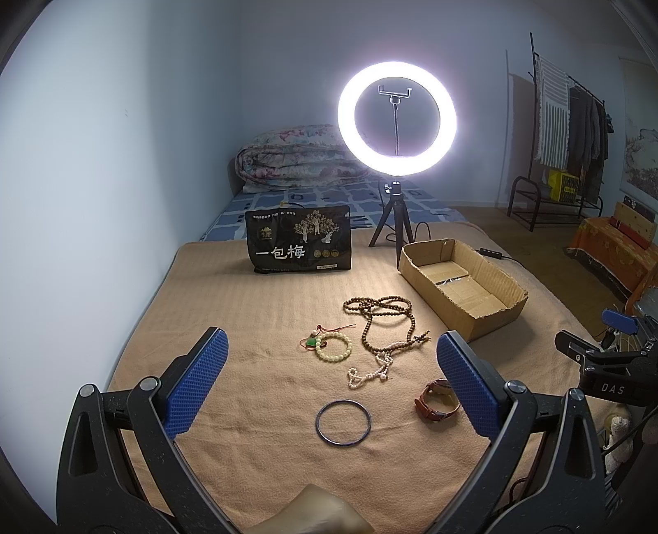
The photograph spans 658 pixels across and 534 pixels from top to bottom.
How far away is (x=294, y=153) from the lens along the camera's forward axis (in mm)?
1184

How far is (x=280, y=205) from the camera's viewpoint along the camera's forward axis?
1.042 m

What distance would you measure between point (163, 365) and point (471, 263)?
0.664 meters

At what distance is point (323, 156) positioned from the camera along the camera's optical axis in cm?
121.4

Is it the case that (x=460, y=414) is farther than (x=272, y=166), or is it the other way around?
(x=272, y=166)

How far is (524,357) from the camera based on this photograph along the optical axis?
0.320m

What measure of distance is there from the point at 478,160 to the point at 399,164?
178.7 cm

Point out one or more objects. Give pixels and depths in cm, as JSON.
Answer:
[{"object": "tan blanket", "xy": [230, 312], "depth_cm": 46.3}]

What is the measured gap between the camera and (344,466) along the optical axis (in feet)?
0.732

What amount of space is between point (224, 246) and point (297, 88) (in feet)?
4.236

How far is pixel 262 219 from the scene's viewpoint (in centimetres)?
54.1

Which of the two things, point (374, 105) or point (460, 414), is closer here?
point (460, 414)

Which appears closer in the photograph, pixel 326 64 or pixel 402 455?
pixel 402 455

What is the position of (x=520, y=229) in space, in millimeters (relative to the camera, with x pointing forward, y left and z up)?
(1569, -1492, 243)

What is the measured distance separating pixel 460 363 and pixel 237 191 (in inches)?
55.95

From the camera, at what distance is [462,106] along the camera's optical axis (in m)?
1.528

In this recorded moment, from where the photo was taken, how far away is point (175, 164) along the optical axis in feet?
2.067

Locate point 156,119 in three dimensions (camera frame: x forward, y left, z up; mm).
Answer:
(482, 466, 377)
